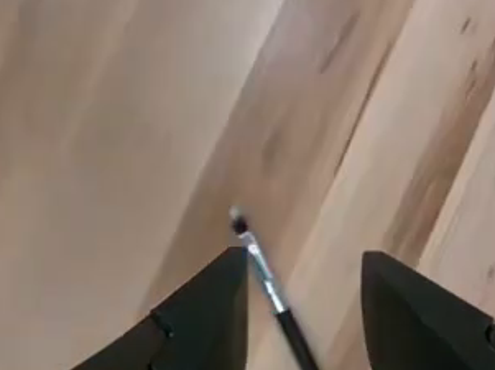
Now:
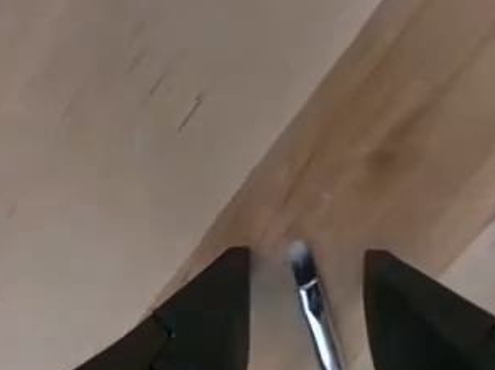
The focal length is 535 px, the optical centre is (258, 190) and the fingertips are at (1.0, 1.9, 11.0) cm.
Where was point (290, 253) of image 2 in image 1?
[231, 214]
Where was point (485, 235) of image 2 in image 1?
[332, 192]
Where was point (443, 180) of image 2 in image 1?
[302, 159]
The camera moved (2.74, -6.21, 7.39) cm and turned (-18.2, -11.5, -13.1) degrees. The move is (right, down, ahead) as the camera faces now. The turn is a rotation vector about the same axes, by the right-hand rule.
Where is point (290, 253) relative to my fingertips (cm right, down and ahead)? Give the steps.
Match in image 1: (231, 214)
Lens distortion: small
Corrected for the turn = (231, 214) rotated by (18.2, 11.5, 13.1) degrees = (355, 46)
Shift in y = 46 - 253 = -207 px
Pixels from centre = 46 - 190 = -144 px
Depth = (focal length · move down - pixels from centre · move ahead) / shift = (535 · (-6.21) - (-144) · 7.39) / (-207) = (-3322.35 - (-1064.16)) / (-207) = -2258.19 / (-207) = 10.9 cm
Right of the camera = (x - centre x) · depth / focal length = (290 - 258) · 10.9 / 535 = 0.7 cm
Down from the camera = (y - centre y) · depth / focal length = (253 - 190) · 10.9 / 535 = 1.3 cm
Offset = (right, down, depth) - fingertips = (0.7, 1.3, 10.9) - (1.0, 1.9, 11.0) = (-0.3, -0.6, -0.1) cm
Is that point where the fingertips would close? yes
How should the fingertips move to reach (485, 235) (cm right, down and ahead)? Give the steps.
Match in image 1: (332, 192)
Lens distortion: small
Corrected for the turn = (332, 192) rotated by (18.2, 11.5, 13.1) degrees = (470, 45)
Shift in y = 45 - 235 = -190 px
Pixels from centre = 45 - 190 = -145 px
Depth = (focal length · move down - pixels from centre · move ahead) / shift = (535 · (-6.21) - (-145) · 7.39) / (-190) = (-3322.35 - (-1071.55)) / (-190) = -2250.8 / (-190) = 11.8 cm
Right of the camera = (x - centre x) · depth / focal length = (485 - 258) · 11.8 / 535 = 5.0 cm
Down from the camera = (y - centre y) · depth / focal length = (235 - 190) · 11.8 / 535 = 1.0 cm
Offset = (right, down, depth) - fingertips = (5.0, 1.0, 11.8) - (1.0, 1.9, 11.0) = (4.0, -0.9, 0.8) cm
Is that point where the fingertips would close? maybe
